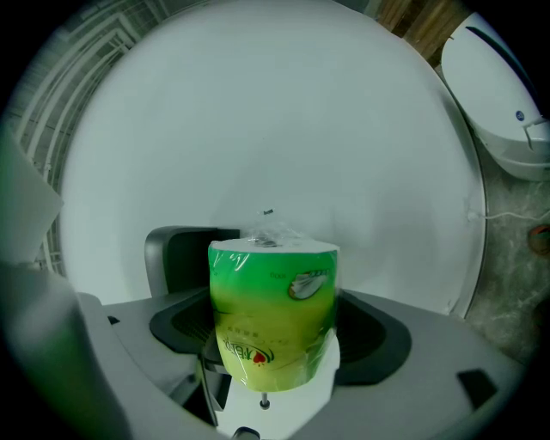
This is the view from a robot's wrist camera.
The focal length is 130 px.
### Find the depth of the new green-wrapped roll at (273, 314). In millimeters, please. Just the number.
47

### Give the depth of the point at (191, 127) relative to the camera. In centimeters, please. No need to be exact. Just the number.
16

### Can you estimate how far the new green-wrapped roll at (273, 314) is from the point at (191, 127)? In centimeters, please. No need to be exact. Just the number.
25

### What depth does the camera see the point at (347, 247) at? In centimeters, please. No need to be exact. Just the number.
16

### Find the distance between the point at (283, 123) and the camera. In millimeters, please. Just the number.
157

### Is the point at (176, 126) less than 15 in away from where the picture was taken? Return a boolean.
true

